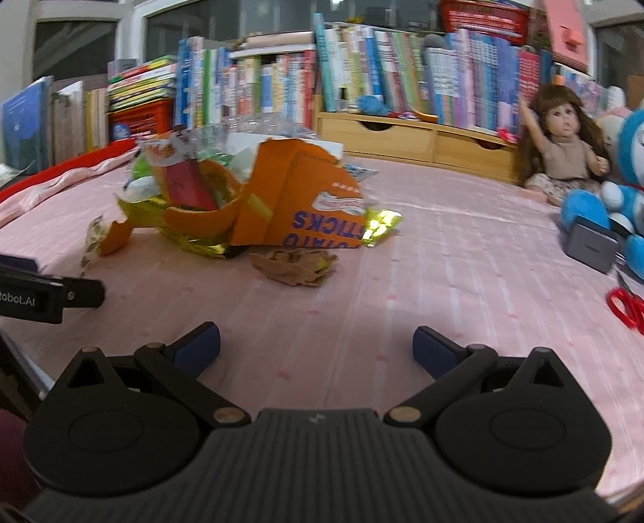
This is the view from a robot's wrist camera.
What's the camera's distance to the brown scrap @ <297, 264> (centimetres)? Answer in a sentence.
The brown scrap @ <297, 264> sits about 19.4 cm away.
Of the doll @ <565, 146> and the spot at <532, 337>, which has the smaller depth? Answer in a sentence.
It's the spot at <532, 337>.
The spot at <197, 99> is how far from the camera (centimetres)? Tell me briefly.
60.1 cm from the camera.
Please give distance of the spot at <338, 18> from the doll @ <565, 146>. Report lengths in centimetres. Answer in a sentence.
I get 71.0 cm.
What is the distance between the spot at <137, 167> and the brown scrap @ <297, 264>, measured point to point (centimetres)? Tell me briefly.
About 17.5 cm.
